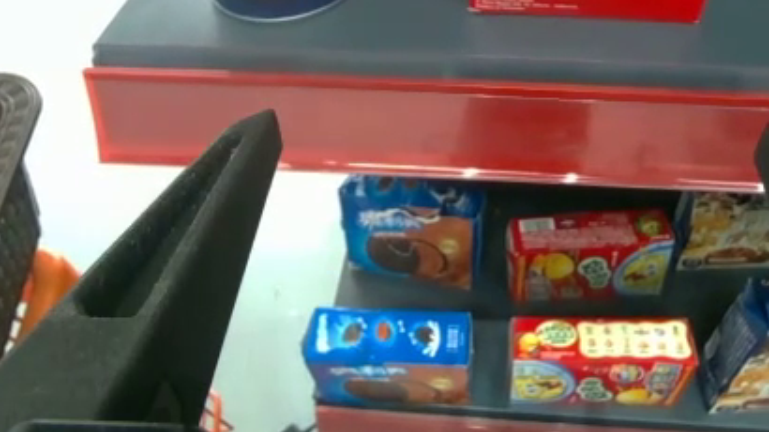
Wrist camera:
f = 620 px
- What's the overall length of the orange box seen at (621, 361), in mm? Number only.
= 148
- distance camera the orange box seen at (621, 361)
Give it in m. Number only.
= 0.496
